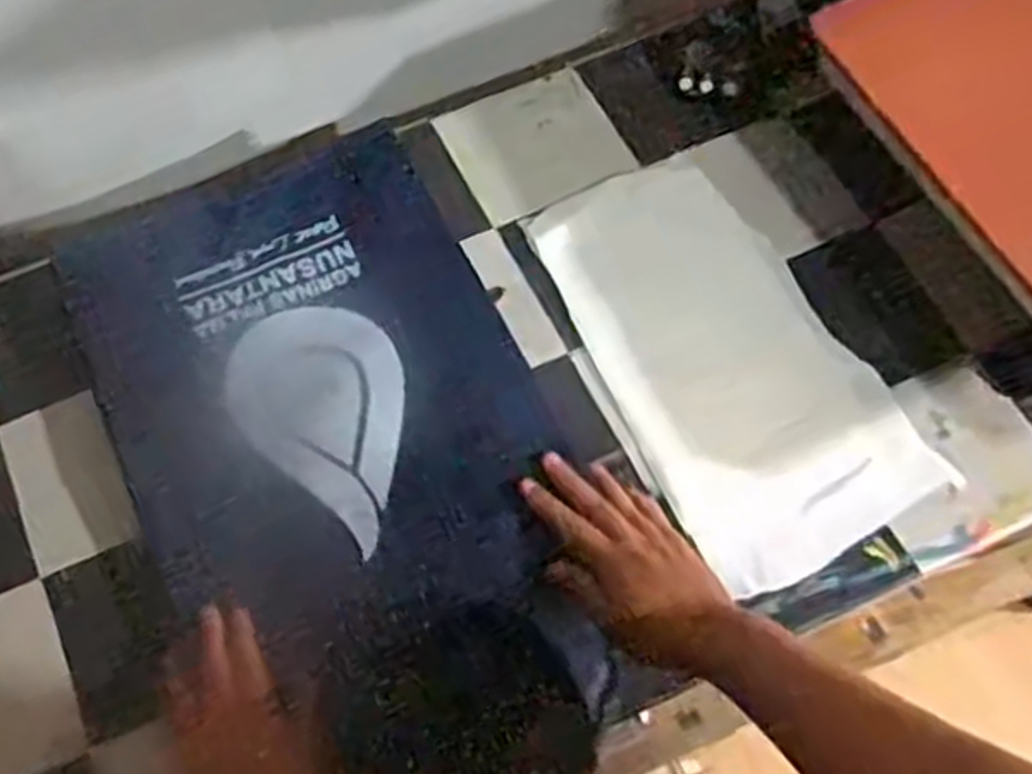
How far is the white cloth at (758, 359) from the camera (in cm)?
75.3
